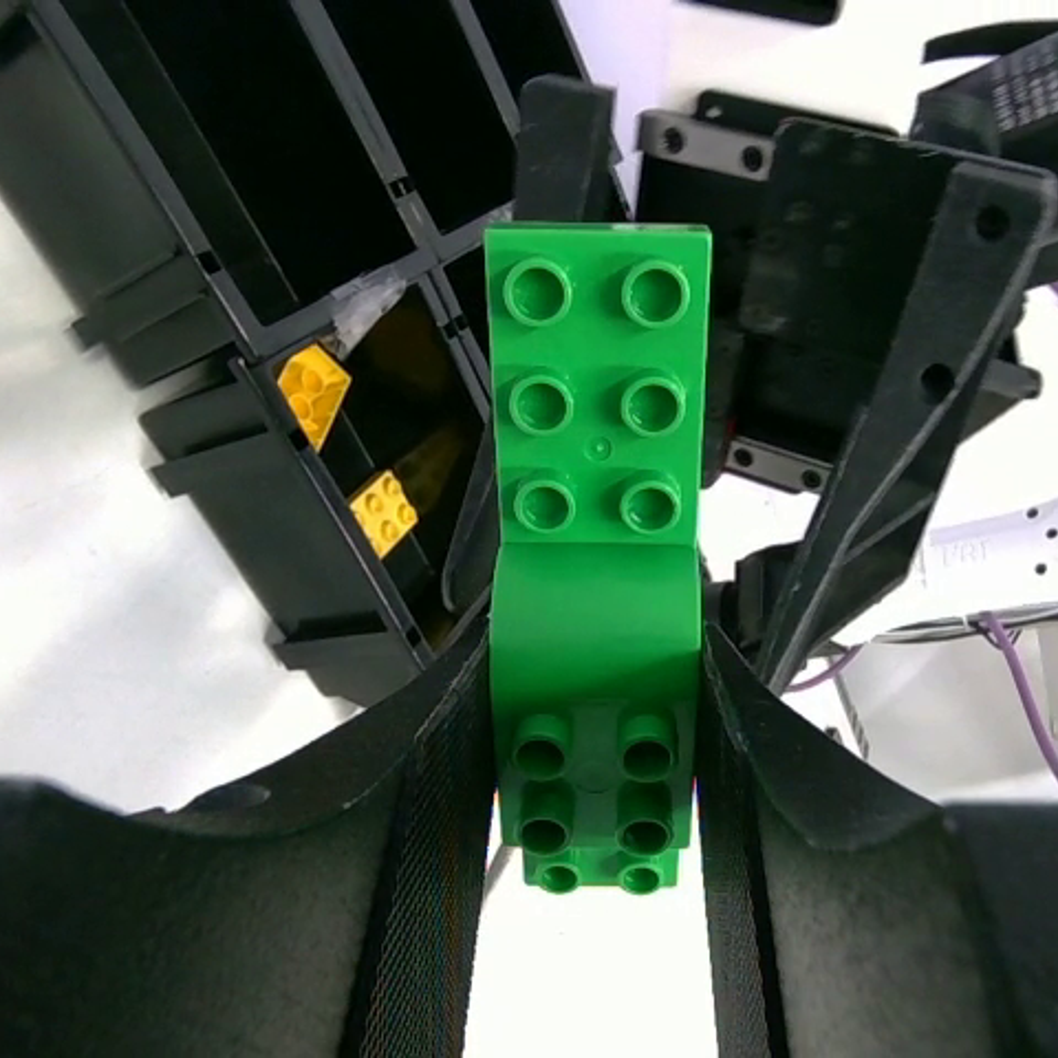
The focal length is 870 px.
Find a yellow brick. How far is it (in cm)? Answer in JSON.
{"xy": [382, 508], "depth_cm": 42.2}
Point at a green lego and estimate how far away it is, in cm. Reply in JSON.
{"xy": [598, 309], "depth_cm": 12.0}
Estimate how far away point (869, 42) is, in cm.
17.6
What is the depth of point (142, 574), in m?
0.328
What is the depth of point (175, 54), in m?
0.361
